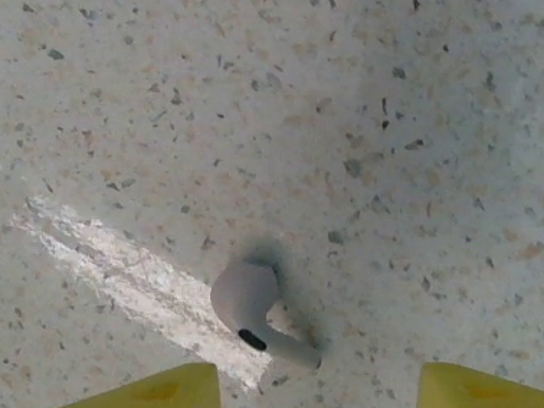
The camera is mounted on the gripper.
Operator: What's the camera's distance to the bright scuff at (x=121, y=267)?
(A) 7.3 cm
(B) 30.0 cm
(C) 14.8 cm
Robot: C
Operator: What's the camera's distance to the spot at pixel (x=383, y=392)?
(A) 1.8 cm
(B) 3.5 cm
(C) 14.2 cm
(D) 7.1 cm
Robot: C
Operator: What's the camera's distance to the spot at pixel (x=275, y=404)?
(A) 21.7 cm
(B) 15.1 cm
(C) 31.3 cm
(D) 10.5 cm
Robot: B
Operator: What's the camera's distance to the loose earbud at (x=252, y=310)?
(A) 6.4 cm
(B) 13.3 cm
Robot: B
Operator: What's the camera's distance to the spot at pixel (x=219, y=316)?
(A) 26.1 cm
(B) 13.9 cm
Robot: B
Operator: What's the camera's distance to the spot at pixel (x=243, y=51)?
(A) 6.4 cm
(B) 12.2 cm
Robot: B
